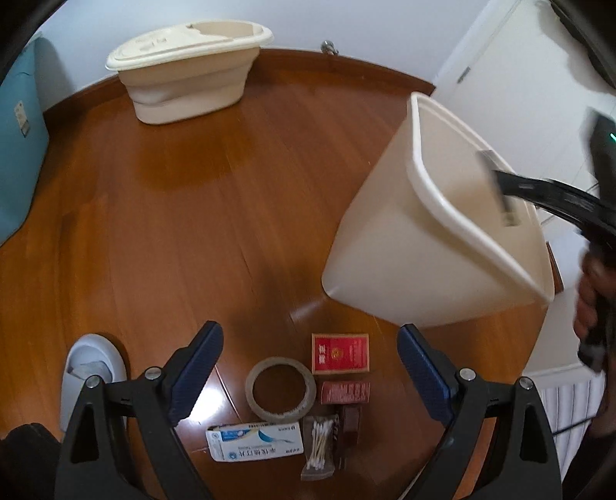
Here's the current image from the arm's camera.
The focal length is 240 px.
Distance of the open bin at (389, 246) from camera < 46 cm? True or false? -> true
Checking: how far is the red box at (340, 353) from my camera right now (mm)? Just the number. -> 309
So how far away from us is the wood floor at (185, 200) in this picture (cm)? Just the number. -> 33.0
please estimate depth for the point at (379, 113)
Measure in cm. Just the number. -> 61.4
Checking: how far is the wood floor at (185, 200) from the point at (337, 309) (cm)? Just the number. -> 28.7
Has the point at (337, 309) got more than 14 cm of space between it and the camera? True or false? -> true
